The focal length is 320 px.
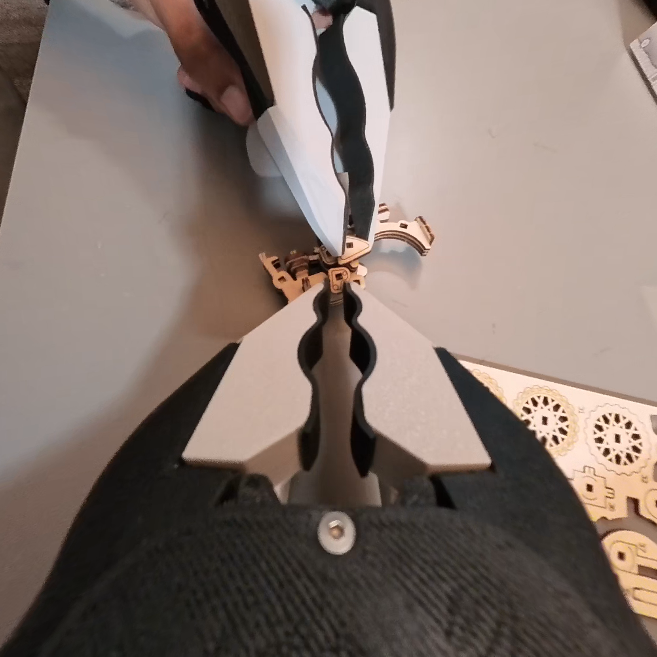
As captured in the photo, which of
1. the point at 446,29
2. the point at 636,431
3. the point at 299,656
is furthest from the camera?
the point at 446,29

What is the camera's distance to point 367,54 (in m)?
0.136

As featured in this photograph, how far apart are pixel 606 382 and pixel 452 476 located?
161mm

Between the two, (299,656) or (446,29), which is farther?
(446,29)

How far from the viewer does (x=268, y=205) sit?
0.190 metres

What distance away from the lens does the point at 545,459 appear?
0.065m

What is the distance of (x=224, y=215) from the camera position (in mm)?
188

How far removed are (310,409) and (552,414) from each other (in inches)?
5.76

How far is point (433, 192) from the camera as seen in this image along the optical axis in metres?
0.194

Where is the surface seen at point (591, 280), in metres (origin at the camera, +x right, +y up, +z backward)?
(0.155, 0.029, -0.181)

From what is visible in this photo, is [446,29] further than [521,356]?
Yes

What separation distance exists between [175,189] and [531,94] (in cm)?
25.4

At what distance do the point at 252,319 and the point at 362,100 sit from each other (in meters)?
0.118

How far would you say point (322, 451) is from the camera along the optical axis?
0.515 feet

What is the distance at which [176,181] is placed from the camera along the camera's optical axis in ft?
0.634

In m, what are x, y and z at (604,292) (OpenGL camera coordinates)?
(0.160, 0.022, -0.179)

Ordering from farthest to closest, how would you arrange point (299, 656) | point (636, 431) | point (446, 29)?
point (446, 29) → point (636, 431) → point (299, 656)

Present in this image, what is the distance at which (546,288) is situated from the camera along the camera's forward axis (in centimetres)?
17.9

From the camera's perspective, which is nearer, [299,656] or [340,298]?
[299,656]

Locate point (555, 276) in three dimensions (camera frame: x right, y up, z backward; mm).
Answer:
(134, 32, -181)

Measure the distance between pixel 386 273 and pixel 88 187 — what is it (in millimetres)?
185

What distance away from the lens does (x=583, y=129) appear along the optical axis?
20.8 centimetres

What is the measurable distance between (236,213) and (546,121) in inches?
8.71
